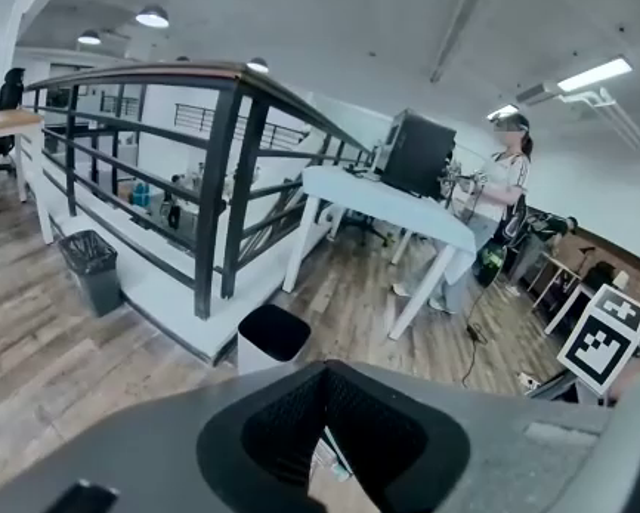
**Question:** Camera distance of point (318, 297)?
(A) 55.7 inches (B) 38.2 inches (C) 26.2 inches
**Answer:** A

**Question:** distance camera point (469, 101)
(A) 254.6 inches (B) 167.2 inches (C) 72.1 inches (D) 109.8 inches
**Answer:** B

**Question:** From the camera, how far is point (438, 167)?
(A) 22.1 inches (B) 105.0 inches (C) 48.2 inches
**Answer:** C

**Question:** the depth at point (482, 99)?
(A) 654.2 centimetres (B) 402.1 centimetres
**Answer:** B

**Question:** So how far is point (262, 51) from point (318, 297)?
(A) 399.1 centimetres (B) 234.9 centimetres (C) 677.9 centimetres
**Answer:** C

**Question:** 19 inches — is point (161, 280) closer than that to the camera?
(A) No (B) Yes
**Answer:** A

